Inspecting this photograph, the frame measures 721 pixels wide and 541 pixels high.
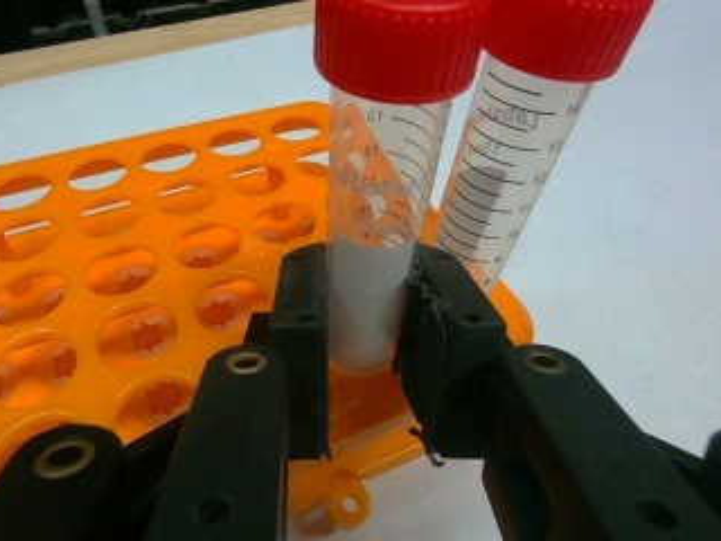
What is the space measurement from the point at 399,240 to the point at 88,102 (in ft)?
0.87

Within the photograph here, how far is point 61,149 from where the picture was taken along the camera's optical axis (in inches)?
9.12

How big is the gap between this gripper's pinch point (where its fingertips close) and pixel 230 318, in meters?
0.03

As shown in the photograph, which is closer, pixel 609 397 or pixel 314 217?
pixel 609 397

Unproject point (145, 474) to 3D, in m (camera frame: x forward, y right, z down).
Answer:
(0.064, -0.029, 0.028)

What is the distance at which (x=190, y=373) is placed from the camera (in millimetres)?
101

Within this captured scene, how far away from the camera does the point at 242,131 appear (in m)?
0.17

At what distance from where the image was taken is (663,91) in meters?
0.31

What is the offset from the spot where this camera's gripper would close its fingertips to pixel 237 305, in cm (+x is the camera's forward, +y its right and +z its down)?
(0.7, -3.1, 0.1)

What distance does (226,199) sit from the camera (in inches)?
5.65

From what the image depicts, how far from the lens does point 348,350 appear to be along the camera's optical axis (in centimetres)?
9.0

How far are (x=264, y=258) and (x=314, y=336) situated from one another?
0.06 metres

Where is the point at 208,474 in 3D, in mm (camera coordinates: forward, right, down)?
(50, -16, 22)

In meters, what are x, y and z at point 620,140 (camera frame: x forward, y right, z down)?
(0.271, 0.137, -0.069)

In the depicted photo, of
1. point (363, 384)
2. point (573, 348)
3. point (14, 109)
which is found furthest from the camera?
point (14, 109)

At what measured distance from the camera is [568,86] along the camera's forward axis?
70mm

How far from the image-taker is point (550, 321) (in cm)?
18.3

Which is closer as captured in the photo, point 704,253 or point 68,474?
point 68,474

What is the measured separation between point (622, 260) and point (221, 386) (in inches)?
7.54

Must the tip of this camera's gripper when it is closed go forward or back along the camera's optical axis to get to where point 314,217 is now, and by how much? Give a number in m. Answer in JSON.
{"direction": "forward", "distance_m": 0.027}

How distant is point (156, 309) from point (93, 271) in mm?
23

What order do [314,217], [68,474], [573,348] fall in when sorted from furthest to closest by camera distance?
[573,348]
[314,217]
[68,474]

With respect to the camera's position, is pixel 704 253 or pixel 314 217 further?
pixel 704 253

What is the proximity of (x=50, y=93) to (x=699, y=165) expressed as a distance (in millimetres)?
352

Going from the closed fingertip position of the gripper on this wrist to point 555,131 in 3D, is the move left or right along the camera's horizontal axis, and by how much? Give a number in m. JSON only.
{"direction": "right", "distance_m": 0.029}

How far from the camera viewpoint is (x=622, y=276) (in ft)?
0.66

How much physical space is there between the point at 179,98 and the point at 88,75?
65 millimetres
